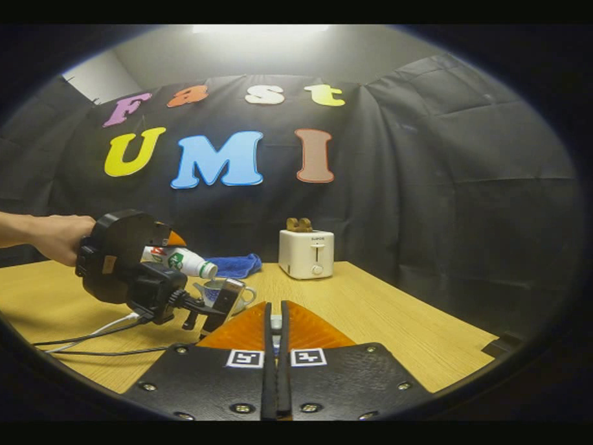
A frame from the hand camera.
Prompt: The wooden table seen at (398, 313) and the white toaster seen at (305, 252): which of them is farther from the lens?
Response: The white toaster is further.

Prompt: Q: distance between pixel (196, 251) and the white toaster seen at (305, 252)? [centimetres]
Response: About 45.3 centimetres.

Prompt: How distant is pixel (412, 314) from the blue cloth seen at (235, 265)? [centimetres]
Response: 50.6 centimetres

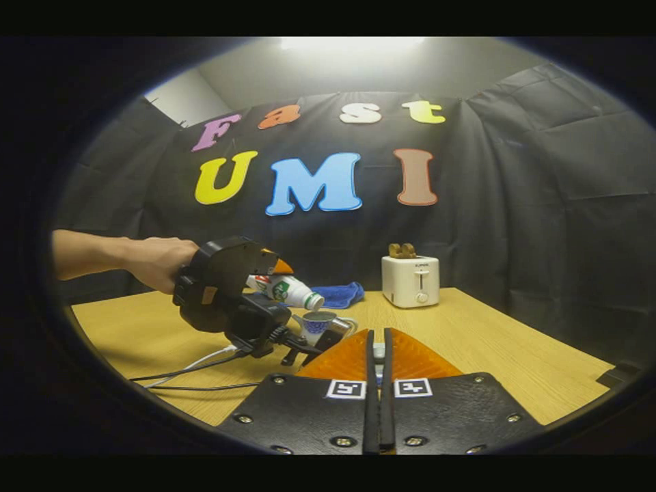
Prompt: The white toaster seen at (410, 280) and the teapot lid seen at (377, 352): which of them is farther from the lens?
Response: The white toaster is further.

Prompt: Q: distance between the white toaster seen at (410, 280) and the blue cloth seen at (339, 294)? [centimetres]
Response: About 22.0 centimetres.

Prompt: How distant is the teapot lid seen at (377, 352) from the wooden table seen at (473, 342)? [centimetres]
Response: 28.5 centimetres

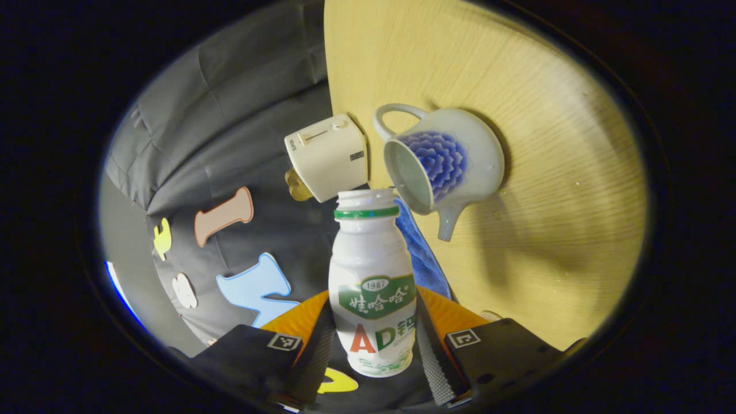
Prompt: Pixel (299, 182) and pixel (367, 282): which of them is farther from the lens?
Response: Pixel (299, 182) is further.

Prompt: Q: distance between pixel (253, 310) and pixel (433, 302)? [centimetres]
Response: About 64.4 centimetres.

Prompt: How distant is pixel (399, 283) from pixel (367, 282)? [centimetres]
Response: 1.8 centimetres

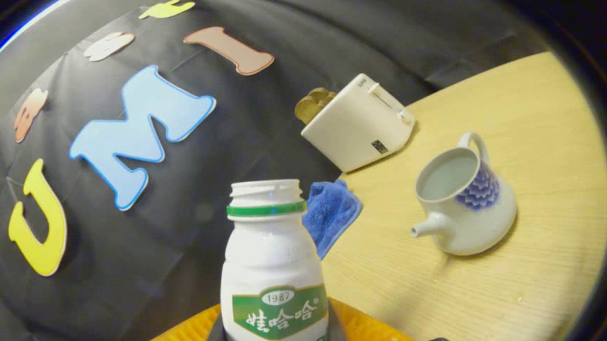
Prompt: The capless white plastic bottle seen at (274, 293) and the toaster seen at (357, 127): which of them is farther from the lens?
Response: The toaster is further.

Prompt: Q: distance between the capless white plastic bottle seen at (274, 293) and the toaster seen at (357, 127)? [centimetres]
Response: About 39.6 centimetres.

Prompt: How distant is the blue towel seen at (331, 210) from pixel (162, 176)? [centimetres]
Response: 39.6 centimetres

